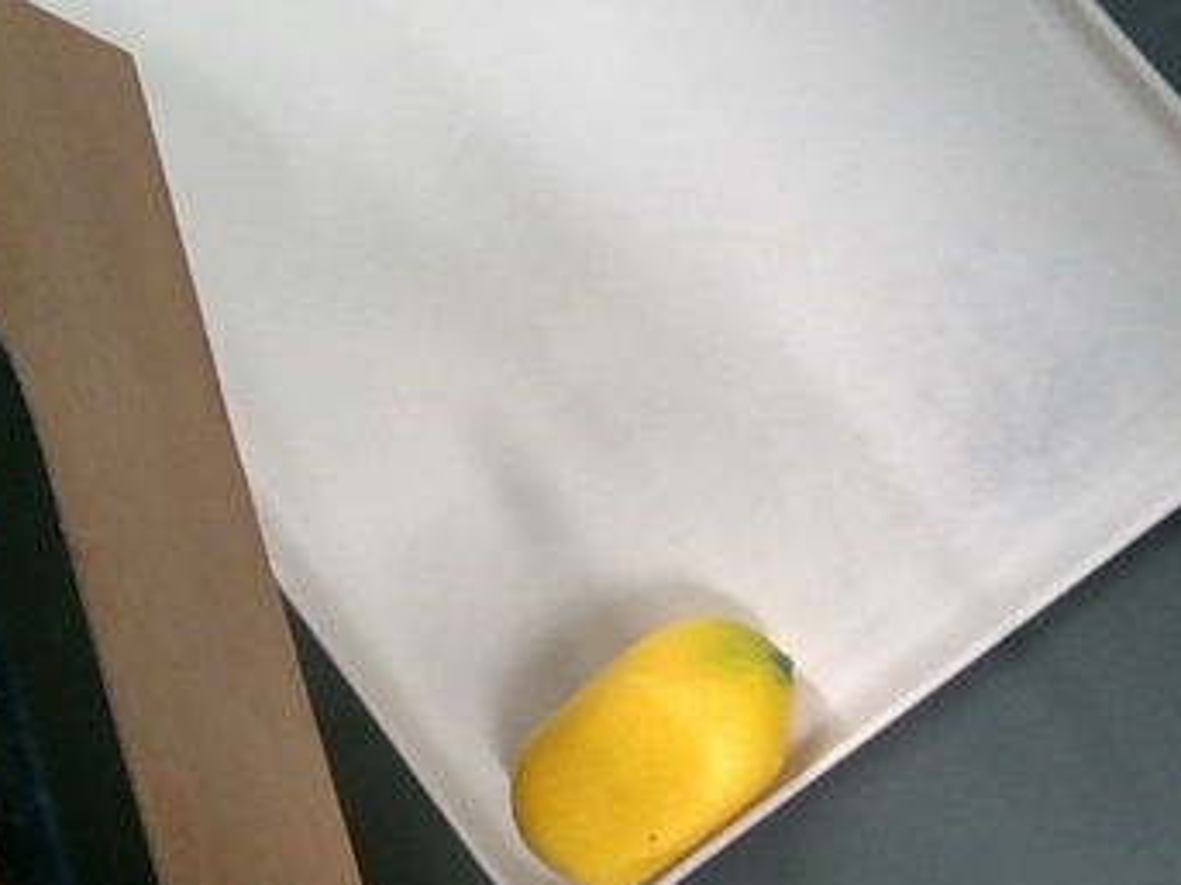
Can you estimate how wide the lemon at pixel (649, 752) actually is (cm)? 4.8 centimeters
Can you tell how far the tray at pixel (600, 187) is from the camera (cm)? 36.3 centimeters
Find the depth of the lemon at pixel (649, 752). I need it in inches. 12.6 inches
